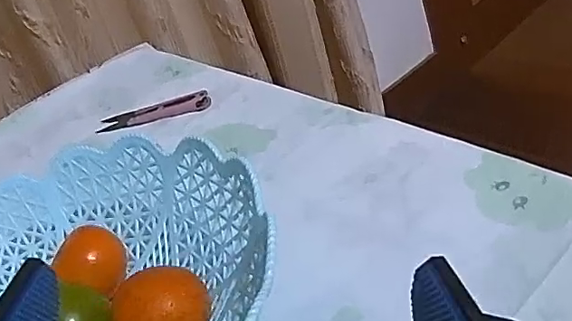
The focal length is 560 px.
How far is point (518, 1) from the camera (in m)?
1.849
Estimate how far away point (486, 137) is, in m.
1.460
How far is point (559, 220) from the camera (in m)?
0.200
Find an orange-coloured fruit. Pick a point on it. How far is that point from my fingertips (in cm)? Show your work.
Where the fingertips would meet: pixel (234, 274), depth: about 12.9 cm
Orange-coloured fruit: pixel (163, 306), depth: about 19.8 cm
Forward = object depth - fingertip depth = 19.8 - 12.9 = 6.9 cm
Right of the fingertips: about -2.6 cm
Down from the fingertips: about 3.2 cm
Distance = sqrt(forward^2 + right^2 + down^2) = sqrt(6.9^2 + (-2.6)^2 + 3.2^2) = 8.0 cm
